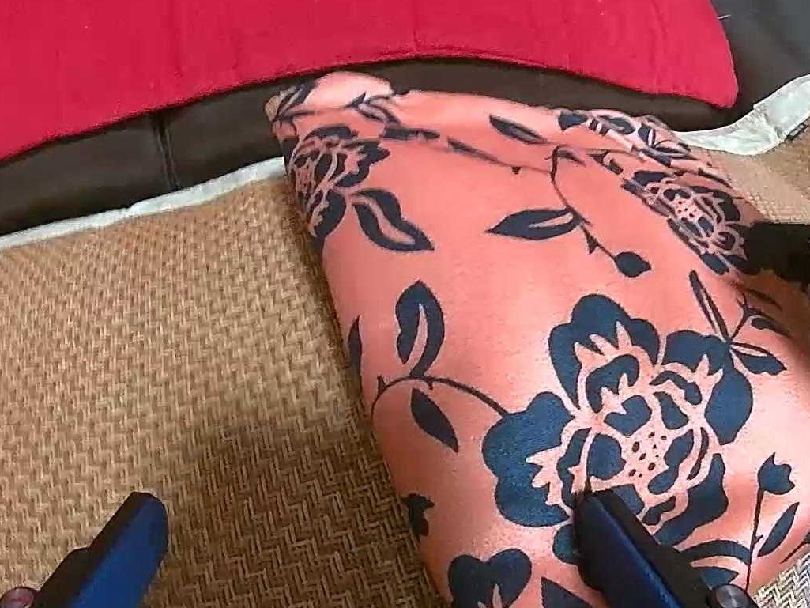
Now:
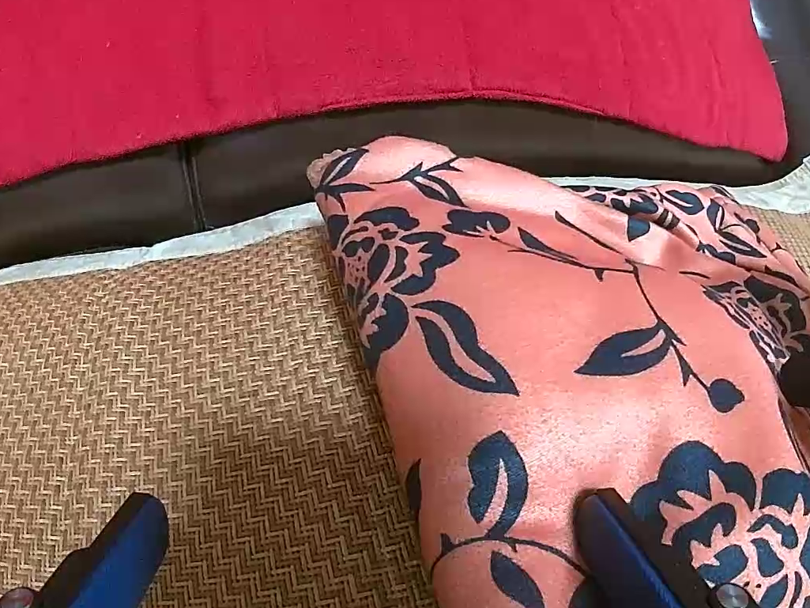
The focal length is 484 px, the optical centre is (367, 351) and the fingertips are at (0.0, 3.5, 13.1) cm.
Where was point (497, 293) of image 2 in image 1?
[421, 180]
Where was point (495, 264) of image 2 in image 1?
[421, 159]
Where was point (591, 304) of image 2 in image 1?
[505, 189]
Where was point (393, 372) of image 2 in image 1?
[335, 250]
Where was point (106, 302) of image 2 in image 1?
[87, 265]
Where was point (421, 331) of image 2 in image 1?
[356, 213]
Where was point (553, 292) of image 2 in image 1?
[471, 179]
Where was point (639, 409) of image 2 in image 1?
[544, 266]
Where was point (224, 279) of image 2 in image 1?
[196, 226]
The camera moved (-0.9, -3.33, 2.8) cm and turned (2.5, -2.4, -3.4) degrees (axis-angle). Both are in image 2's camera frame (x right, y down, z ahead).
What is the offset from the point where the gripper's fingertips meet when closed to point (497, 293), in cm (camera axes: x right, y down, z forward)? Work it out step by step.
Match in image 1: (421, 180)
Lens distortion: too large to triangulate
Estimated depth ≈ 13.9 cm
Right of the camera = (x - centre x) · depth / focal length = (497 - 367) · 13.9 / 484 = 3.7 cm
Down from the camera = (y - centre y) · depth / focal length = (293 - 351) · 13.9 / 484 = -1.7 cm
Offset = (right, down, depth) - fingertips = (3.7, -1.7, 13.9) - (0.0, 3.5, 13.1) = (3.7, -5.2, 0.8) cm
If I closed now, would that point be between the fingertips? no
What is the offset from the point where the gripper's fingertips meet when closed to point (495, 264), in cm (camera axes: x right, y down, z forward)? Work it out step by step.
Match in image 1: (421, 159)
Lens distortion: too large to triangulate
Estimated depth ≈ 14.6 cm
Right of the camera ≈ 4.0 cm
Down from the camera ≈ -2.7 cm
Offset = (right, down, depth) - fingertips = (4.0, -2.7, 14.6) - (0.0, 3.5, 13.1) = (4.0, -6.2, 1.5) cm
If I closed now, would that point be between the fingertips? no
